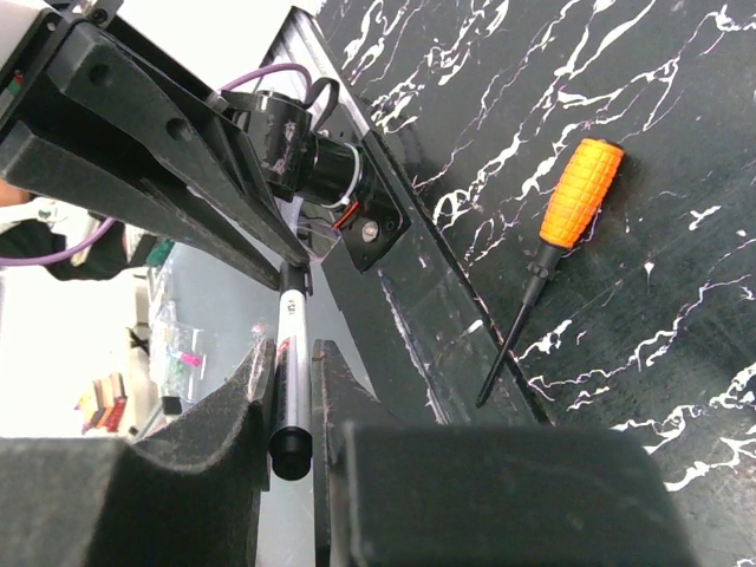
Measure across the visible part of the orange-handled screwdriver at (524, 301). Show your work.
Actual size ≈ 18.0 cm
Opposite edges: (476, 399), (605, 140)
Size in pixels = √((605 - 476)² + (399 - 140)²) = 289 px
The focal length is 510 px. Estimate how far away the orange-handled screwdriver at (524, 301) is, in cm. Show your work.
Depth = focal length · actual size / size in pixels = 510 · 18.0 / 289 = 31.8 cm
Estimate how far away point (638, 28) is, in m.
0.303
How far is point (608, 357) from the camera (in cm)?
28.7
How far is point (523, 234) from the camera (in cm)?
34.4
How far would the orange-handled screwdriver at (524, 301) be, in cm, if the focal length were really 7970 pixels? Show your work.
Depth = focal length · actual size / size in pixels = 7970 · 18.0 / 289 = 496.4 cm
